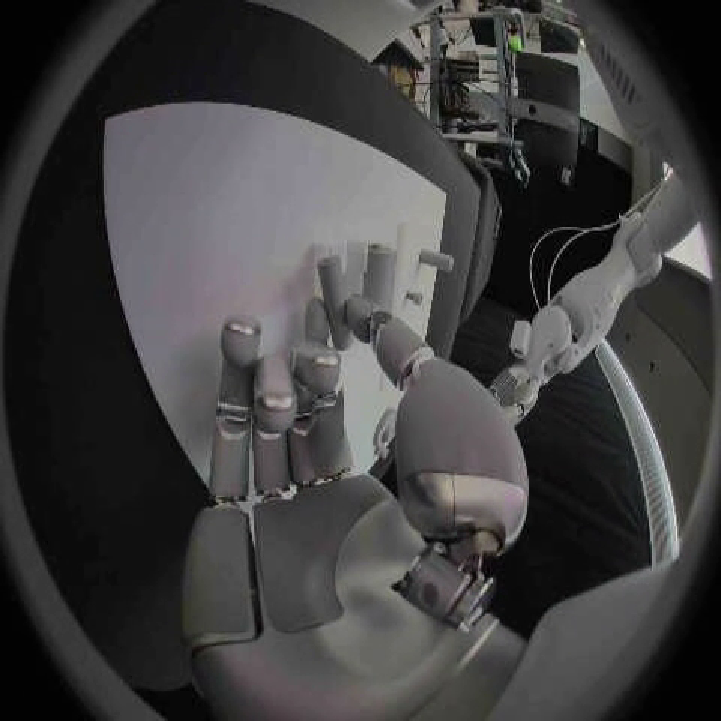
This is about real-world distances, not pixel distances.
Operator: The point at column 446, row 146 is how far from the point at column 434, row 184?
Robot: 7.6 centimeters.
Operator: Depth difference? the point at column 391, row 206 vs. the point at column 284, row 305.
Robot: 4.7 centimeters.
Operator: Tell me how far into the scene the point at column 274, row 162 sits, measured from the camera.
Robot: 8.4 centimeters.
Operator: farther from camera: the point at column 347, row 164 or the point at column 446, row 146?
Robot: The point at column 446, row 146.
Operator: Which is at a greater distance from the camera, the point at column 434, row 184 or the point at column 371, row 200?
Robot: The point at column 434, row 184.
